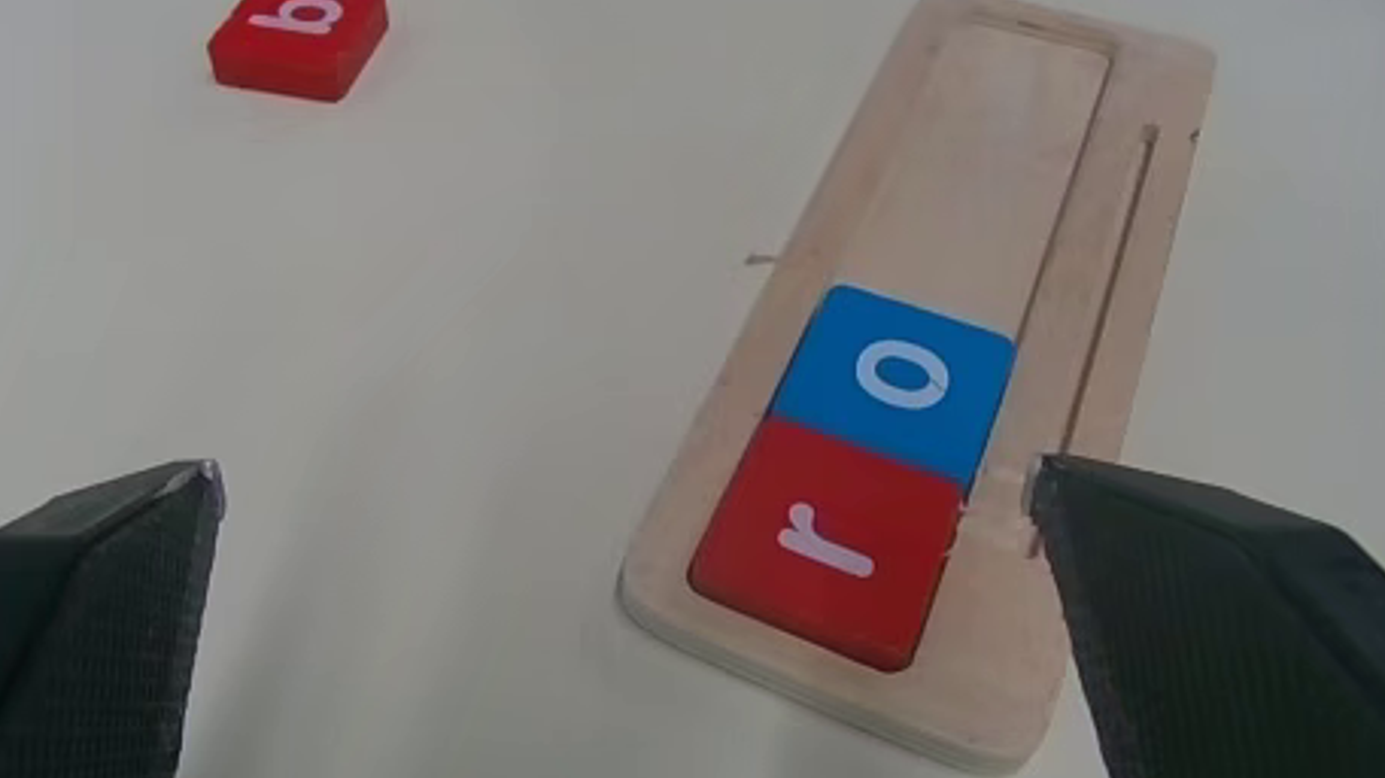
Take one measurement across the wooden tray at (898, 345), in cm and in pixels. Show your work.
Physical size ≈ 5.7 cm
Opposite edges: (760, 299), (1126, 421)
Apparent size = √((1126 - 760)² + (421 - 299)²) = 386 px
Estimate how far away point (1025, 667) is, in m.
0.151
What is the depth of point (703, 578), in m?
0.156
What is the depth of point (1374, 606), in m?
0.069
